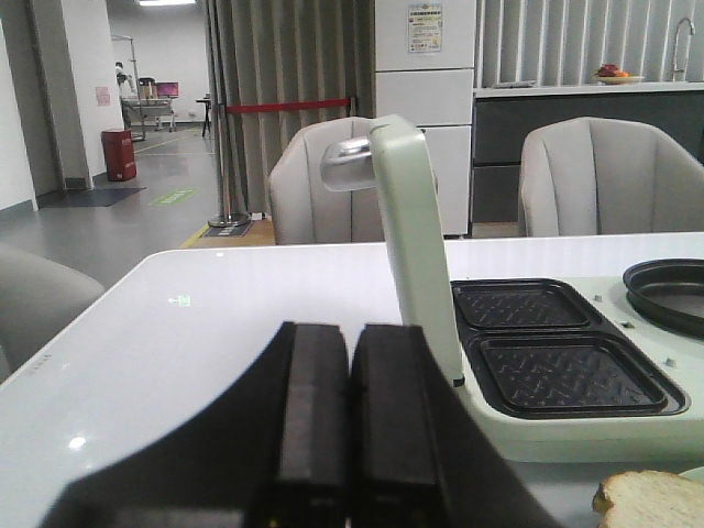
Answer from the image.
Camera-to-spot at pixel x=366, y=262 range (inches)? 33.3 in.
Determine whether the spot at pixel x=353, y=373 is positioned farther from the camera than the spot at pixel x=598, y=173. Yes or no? No.
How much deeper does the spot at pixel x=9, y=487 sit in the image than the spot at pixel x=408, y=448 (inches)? 12.4 in.
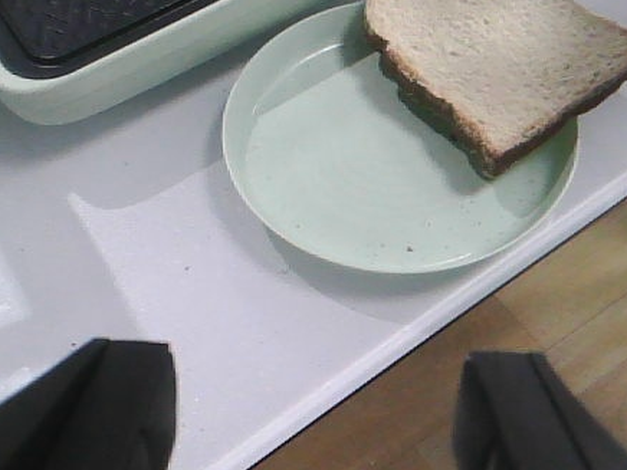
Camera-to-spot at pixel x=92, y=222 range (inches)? 14.6 in.
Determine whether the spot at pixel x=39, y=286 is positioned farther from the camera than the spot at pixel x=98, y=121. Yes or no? No.
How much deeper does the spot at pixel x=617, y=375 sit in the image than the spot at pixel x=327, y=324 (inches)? 30.2 in.
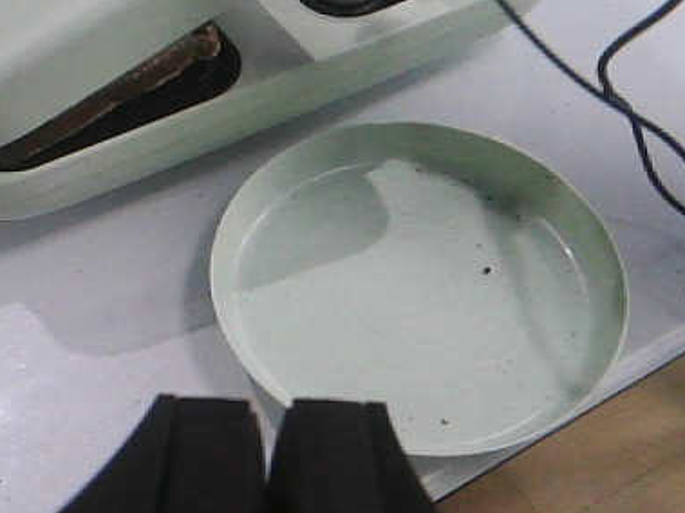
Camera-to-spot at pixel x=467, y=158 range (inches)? 17.9 in.
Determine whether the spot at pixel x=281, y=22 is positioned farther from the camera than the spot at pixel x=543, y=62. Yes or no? No.
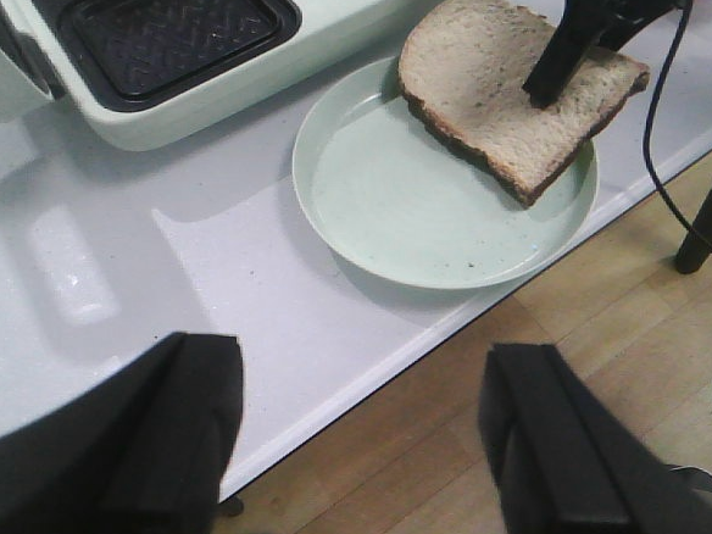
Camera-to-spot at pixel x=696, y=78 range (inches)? 16.1 in.
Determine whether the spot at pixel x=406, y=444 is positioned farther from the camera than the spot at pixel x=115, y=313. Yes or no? Yes.
